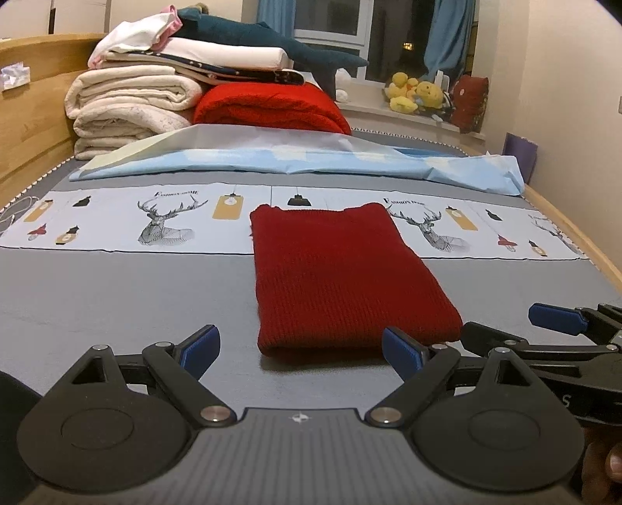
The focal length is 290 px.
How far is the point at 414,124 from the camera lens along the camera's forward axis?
1.43 metres

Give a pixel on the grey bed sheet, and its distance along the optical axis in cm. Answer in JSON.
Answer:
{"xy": [116, 295], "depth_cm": 40.3}

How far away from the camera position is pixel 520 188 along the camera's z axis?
94.6 cm

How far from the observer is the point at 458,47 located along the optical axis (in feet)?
4.96

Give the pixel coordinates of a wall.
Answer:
[575,97]

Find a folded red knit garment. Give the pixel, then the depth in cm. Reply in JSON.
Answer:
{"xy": [342, 276], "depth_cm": 37.5}

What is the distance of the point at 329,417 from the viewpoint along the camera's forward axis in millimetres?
60

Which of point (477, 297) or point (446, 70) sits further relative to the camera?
point (446, 70)

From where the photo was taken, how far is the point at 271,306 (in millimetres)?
343

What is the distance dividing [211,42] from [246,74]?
0.26m

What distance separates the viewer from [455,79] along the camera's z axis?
1.63m

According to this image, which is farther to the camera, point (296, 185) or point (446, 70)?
point (446, 70)

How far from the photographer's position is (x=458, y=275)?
52.1 centimetres

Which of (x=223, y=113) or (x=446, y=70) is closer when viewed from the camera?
(x=223, y=113)

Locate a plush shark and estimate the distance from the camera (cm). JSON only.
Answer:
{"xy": [271, 42], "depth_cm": 93.1}

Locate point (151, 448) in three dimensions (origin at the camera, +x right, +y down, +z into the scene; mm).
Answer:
(-31, 38, 44)

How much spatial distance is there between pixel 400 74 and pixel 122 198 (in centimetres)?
164.4

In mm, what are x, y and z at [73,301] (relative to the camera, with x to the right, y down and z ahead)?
(-390, 68, 374)

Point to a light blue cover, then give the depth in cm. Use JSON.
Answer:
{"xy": [295, 163], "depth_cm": 89.8}

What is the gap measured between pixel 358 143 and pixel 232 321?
0.88m

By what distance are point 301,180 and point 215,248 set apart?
0.40 metres

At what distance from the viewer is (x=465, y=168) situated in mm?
1001

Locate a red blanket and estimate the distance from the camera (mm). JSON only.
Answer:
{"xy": [271, 104], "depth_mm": 886}
